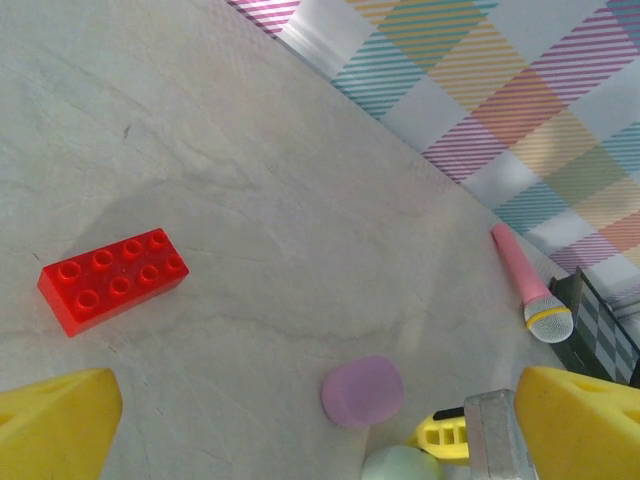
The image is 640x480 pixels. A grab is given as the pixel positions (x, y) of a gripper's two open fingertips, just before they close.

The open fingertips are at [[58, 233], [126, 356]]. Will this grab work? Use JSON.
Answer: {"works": true}

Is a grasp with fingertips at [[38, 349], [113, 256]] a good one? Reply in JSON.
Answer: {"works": false, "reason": "finger_hits_object"}

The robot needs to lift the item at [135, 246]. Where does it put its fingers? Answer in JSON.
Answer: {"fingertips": [[91, 241], [143, 325]]}

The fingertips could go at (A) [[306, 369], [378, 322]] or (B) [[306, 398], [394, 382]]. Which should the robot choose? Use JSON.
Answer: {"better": "B", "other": "slips"}

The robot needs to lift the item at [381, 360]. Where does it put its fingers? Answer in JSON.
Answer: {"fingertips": [[328, 449], [376, 350]]}

